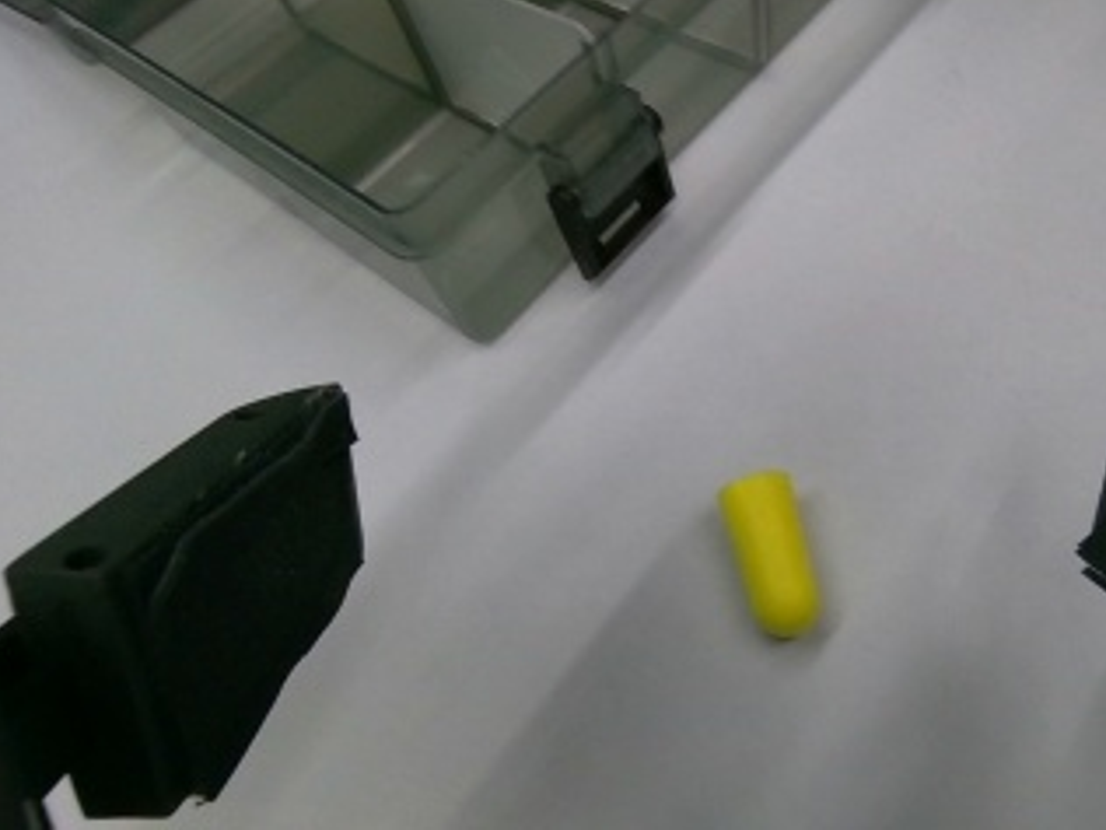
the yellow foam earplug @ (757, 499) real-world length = 0.025 m
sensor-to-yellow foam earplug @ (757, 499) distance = 0.121 m
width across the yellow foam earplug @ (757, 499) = 0.011 m
